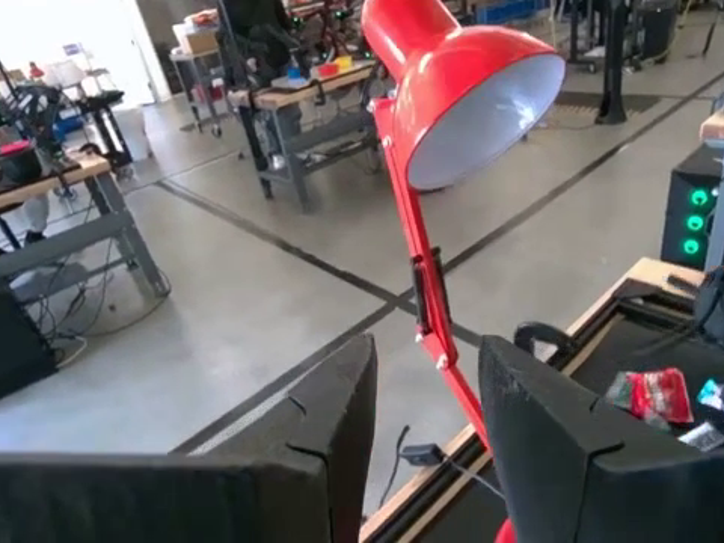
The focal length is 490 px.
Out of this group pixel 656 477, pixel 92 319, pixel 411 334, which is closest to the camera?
pixel 656 477

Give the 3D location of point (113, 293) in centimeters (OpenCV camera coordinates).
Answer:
(-160.9, 14.3, 324.8)

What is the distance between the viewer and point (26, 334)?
251.3cm

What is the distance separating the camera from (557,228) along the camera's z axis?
2.79 metres

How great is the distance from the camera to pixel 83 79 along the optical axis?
5.37 metres

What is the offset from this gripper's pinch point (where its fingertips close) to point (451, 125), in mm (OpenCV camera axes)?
(44, -117, 216)

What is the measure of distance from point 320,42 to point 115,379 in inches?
112.66

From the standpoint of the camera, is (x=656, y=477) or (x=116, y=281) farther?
(x=116, y=281)

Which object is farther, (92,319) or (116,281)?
(116,281)

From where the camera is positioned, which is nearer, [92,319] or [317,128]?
[92,319]

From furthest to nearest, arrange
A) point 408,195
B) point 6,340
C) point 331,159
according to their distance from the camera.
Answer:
point 331,159 → point 6,340 → point 408,195

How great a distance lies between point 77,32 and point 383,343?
5512mm

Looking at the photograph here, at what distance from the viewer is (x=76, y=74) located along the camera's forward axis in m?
5.31

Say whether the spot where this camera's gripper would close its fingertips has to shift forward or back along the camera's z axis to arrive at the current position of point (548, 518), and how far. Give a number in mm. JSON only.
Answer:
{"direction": "back", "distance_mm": 40}

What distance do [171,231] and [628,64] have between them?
5.38 m

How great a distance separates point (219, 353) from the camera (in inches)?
96.41

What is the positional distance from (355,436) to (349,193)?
387.7cm

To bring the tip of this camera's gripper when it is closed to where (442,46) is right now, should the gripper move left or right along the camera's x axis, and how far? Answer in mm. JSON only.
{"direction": "right", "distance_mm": 30}

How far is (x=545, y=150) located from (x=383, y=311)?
2.29m

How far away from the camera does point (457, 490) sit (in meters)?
0.58

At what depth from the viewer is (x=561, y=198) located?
312.2 centimetres

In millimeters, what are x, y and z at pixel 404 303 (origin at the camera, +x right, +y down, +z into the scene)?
(221, 164, 2468)

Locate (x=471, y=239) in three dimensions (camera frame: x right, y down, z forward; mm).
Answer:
(658, -194, 2899)

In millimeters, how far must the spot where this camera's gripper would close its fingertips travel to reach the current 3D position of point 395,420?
1810

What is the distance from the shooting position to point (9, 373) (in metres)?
2.51

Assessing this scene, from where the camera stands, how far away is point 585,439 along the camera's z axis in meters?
0.06

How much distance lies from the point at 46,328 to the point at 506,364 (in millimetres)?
3392
